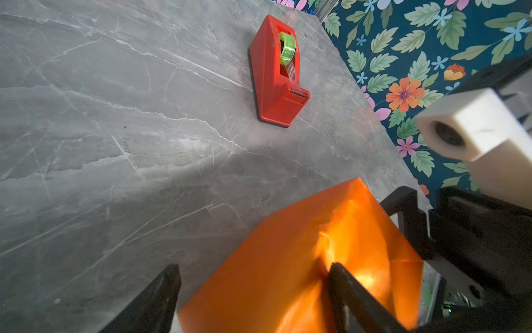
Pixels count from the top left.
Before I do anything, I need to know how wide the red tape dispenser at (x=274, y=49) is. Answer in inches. 3.0
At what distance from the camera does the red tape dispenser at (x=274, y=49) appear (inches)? 11.0
